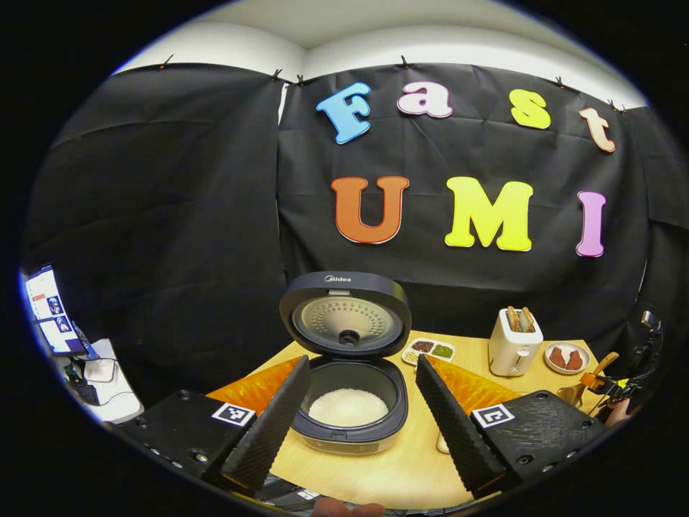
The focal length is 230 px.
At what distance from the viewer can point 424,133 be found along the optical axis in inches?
27.70

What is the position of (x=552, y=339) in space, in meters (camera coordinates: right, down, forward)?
(0.857, 0.394, 0.601)

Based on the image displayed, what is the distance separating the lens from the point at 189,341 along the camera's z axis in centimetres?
71.6

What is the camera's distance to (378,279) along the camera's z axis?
1.036 feet

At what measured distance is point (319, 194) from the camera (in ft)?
3.056

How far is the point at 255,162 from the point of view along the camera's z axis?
844 millimetres

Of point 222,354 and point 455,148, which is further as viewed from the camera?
point 222,354

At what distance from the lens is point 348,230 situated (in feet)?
3.010

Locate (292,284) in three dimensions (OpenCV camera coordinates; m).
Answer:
(-0.079, 0.045, 0.340)

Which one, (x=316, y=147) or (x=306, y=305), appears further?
(x=316, y=147)

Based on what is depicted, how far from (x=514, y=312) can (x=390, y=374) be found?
0.411 metres

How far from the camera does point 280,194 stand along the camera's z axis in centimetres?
96.6

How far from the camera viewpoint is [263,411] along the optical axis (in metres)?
0.073

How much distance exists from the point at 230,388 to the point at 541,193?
95.3cm

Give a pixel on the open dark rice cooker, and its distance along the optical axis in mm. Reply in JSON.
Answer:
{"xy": [349, 374], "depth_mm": 430}

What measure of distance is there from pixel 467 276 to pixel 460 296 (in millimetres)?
93

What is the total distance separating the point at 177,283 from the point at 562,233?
1414mm

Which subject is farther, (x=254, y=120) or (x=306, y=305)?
(x=254, y=120)
